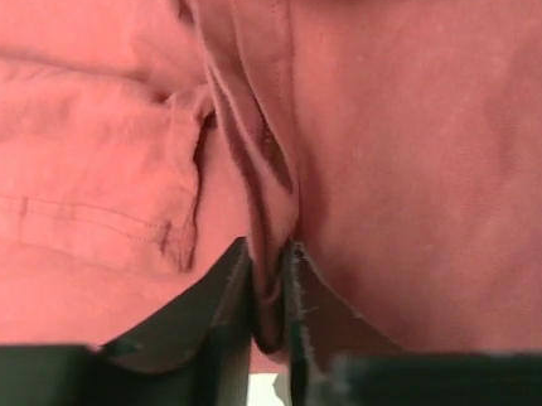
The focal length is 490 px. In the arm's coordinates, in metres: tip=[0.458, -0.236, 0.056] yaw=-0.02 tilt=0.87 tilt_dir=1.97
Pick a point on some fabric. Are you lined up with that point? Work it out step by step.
Fabric: at (421, 63)
Spot straight below the gripper: (270, 248)
Gap right in the picture: about 0.038 m
Gap up in the picture: about 0.058 m
Picture right, in the arm's axes = (cos(yaw), sin(yaw)) = (cos(-0.02), sin(-0.02)) = (1.000, -0.020)
Picture up, in the arm's axes = (-sin(yaw), cos(yaw)) = (0.020, 1.000)
Move = gap right * picture right + gap up * picture up = 0.038 * (1.000, -0.020) + 0.058 * (0.020, 1.000) = (0.039, 0.057) m
New position = tip + move = (0.458, -0.236) + (0.039, 0.057) = (0.497, -0.179) m
Length of the move = sqrt(0.039^2 + 0.057^2) = 0.069 m
Lined up (within 0.02 m)? 0.069 >= 0.02, so no
